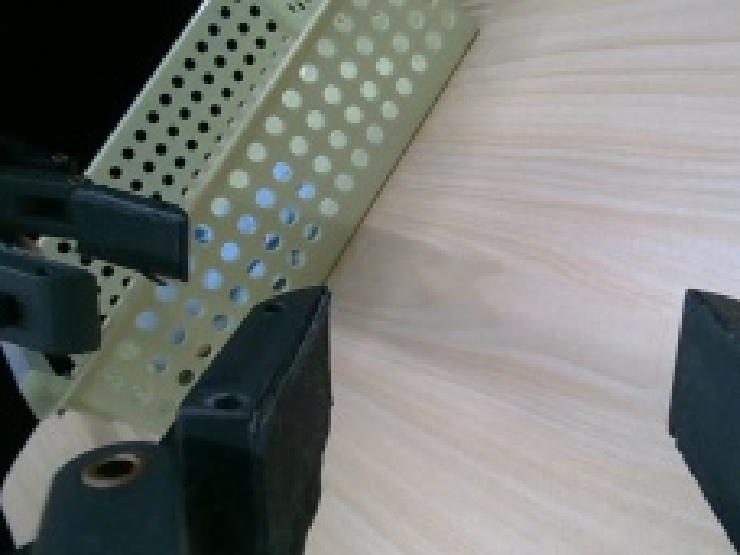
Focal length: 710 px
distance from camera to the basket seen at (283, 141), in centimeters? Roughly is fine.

33

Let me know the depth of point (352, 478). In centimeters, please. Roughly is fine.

28

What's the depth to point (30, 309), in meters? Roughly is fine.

0.19

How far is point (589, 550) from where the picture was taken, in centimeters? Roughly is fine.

19

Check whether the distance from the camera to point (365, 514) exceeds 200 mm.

yes

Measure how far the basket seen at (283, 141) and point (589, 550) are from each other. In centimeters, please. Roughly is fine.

22

